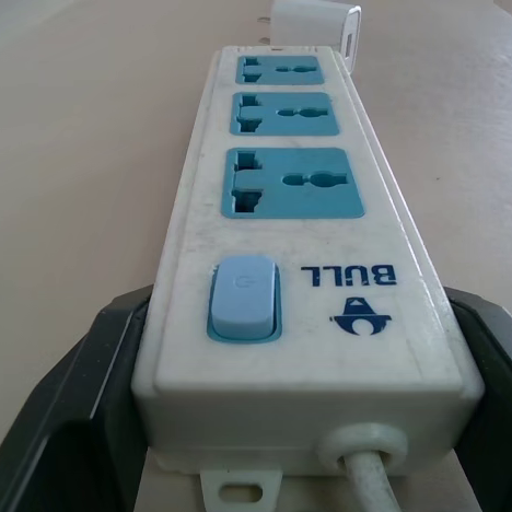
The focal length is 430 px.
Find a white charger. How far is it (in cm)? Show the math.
Pixel: (312, 16)
Edge pixels: (270, 25), (356, 39)
Span in the image = √((356 - 270)² + (39 - 25)²) = 87 px
True span ≈ 4.7 cm
Depth = focal length × true span / span in the image = 430 × 4.7 / 87 = 23.2 cm
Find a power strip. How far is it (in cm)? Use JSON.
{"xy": [305, 347], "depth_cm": 7.1}
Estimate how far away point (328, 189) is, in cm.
10.4
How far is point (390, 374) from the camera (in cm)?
6.7
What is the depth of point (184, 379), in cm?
6.6
